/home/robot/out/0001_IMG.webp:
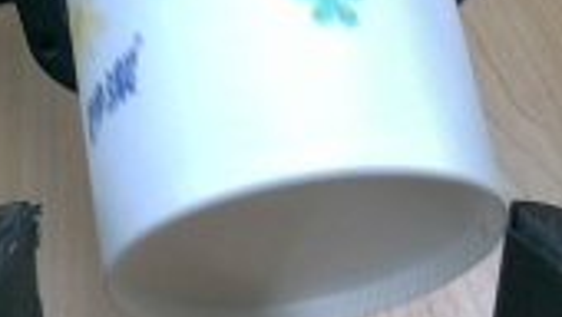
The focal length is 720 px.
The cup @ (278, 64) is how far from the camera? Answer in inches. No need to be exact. 3 inches
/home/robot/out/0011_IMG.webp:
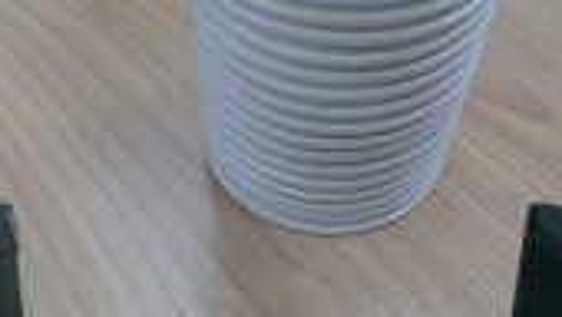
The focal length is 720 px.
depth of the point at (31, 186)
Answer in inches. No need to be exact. 8 inches
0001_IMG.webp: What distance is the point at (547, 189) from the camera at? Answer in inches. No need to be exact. 9 inches
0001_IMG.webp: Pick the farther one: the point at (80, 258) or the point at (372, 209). the point at (80, 258)
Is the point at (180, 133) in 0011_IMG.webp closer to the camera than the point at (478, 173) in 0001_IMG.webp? no
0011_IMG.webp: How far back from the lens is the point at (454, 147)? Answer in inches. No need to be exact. 9 inches
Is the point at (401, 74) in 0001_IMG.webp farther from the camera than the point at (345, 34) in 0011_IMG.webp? no
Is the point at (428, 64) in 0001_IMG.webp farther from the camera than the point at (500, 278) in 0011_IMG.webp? no
